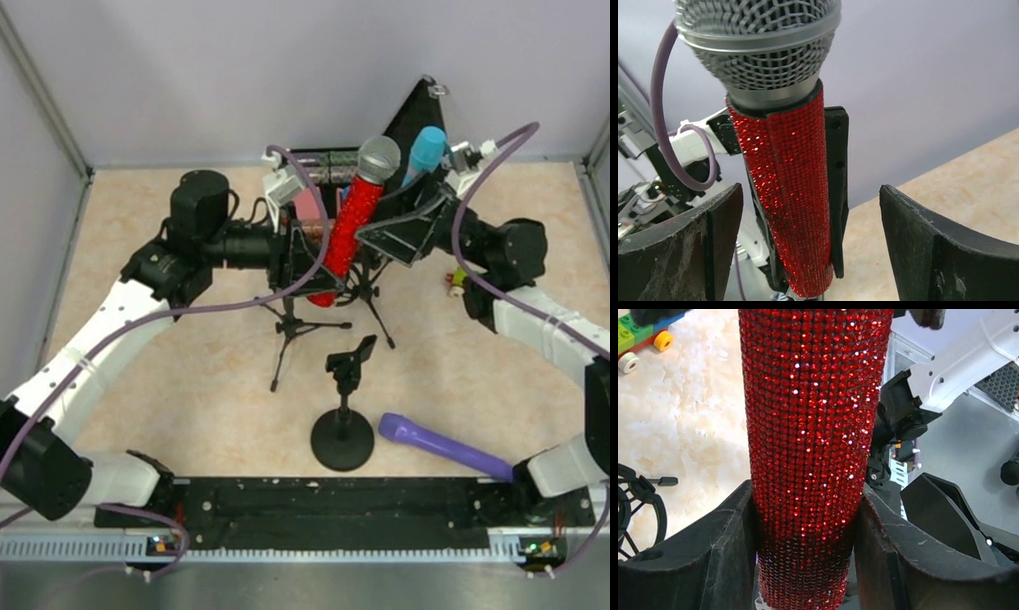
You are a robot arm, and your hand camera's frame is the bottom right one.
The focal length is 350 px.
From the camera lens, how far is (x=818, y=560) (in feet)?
0.387

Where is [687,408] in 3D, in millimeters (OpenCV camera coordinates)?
(-183, -71, 478)

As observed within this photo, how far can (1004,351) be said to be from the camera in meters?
0.406

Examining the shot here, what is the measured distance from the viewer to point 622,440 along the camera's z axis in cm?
41.8

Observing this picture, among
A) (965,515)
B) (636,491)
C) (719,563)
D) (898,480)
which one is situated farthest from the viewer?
(898,480)

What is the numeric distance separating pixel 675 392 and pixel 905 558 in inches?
18.64

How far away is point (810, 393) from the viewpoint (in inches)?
3.24

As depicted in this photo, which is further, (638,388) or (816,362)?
(638,388)

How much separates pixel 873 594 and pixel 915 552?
21mm

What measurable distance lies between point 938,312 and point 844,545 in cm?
7.7

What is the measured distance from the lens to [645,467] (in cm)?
42.0

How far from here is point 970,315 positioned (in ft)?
2.403

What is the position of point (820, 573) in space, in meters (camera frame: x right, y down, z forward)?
(0.000, 0.040, 0.123)

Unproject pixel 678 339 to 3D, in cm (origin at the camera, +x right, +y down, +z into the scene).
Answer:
(-21.3, -18.1, 51.1)

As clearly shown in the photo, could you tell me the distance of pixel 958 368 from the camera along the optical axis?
44.4cm

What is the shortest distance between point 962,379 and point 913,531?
409mm

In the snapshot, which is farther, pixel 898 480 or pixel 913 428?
pixel 898 480

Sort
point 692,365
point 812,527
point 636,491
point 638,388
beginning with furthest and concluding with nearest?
1. point 692,365
2. point 638,388
3. point 636,491
4. point 812,527

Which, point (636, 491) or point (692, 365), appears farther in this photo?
point (692, 365)

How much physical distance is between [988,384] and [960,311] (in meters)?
0.242

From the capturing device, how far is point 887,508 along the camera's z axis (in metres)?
0.113

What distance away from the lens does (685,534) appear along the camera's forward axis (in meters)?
0.089

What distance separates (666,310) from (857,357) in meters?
0.069
